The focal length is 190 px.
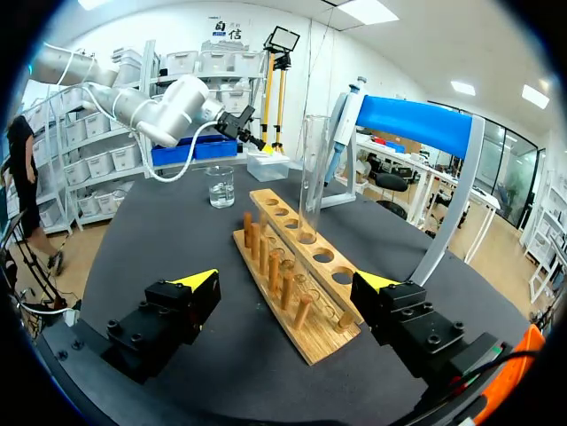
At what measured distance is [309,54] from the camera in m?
2.016

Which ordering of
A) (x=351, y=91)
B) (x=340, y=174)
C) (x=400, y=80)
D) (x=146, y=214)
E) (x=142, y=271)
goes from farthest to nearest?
(x=400, y=80) → (x=340, y=174) → (x=146, y=214) → (x=351, y=91) → (x=142, y=271)

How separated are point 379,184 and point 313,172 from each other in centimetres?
151.6

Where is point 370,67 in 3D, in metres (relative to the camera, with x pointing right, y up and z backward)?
(1.582, 2.637, -2.535)

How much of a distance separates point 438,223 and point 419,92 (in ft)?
13.052

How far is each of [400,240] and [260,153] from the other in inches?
18.96

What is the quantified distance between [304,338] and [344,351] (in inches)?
1.99

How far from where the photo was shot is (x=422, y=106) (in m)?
0.197

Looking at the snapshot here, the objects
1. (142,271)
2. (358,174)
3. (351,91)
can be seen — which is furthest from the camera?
(358,174)

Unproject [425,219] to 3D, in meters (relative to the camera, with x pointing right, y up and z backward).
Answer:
(1.599, -0.139, -1.722)

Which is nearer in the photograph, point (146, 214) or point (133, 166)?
point (146, 214)

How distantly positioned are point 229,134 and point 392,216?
0.499 m

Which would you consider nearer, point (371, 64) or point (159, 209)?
point (159, 209)

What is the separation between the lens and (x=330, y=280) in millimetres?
148

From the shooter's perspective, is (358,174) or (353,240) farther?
(358,174)

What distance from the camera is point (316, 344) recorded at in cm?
15.2

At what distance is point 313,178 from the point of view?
15.9cm

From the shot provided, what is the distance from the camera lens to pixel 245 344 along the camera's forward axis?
0.158 m

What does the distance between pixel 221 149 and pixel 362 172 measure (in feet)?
6.877

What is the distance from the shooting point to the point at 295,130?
251.3 cm

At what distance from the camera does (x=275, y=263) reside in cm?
18.9

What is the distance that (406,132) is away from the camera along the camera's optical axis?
0.228m

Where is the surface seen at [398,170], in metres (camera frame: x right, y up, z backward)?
(1.981, 0.654, -2.869)
